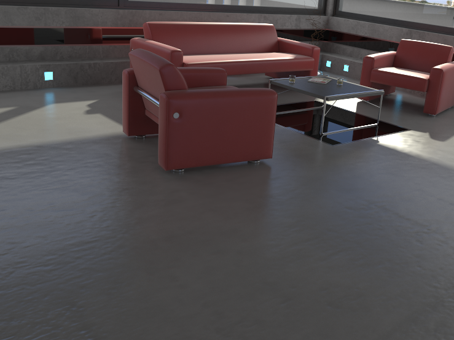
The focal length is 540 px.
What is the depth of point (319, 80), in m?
6.799
